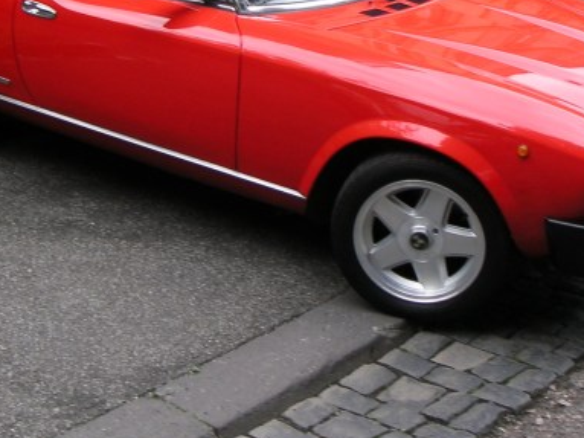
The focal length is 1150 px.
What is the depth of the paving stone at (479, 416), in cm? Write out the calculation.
Endpoints: (449, 424), (503, 408)
Actual span ~ 17.1 cm
Span in pixels = sqrt((503 - 449)**2 + (424 - 408)**2) = 56 px
Distance from the camera = focal length * actual span / span in pixels = 1150 * 17.1 / 56 = 351.2 cm
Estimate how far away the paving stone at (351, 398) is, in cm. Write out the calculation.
Endpoints: (323, 390), (371, 410)
Actual span ~ 15.9 cm
Span in pixels = sqrt((371 - 323)**2 + (410 - 390)**2) = 52 px
Distance from the camera = focal length * actual span / span in pixels = 1150 * 15.9 / 52 = 351.6 cm
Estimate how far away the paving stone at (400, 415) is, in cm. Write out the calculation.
Endpoints: (373, 410), (422, 422)
Actual span ~ 15.1 cm
Span in pixels = sqrt((422 - 373)**2 + (422 - 410)**2) = 50 px
Distance from the camera = focal length * actual span / span in pixels = 1150 * 15.1 / 50 = 347.3 cm
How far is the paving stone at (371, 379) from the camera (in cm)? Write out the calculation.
Endpoints: (339, 383), (397, 377)
Actual span ~ 18.5 cm
Span in pixels = sqrt((397 - 339)**2 + (383 - 377)**2) = 58 px
Distance from the camera = focal length * actual span / span in pixels = 1150 * 18.5 / 58 = 366.8 cm
